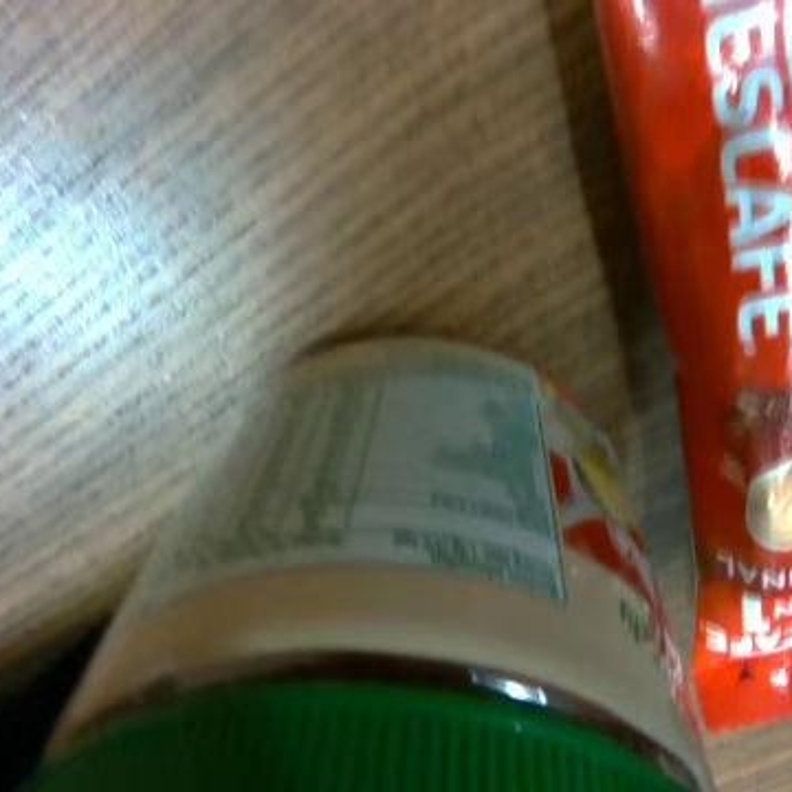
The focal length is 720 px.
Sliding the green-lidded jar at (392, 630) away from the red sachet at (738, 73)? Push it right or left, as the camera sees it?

Left

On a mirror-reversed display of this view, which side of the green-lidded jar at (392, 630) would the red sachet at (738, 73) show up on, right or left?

Left

